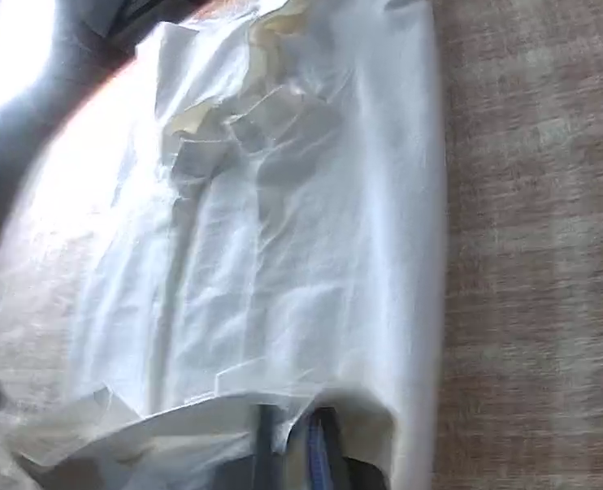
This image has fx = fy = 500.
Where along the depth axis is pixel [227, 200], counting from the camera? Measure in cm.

24.5

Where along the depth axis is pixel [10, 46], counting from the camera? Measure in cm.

44.8

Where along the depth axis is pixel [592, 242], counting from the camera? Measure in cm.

13.7

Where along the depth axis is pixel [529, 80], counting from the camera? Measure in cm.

17.3

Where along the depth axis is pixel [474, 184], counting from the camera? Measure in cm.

17.1

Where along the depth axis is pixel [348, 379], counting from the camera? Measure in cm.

16.2

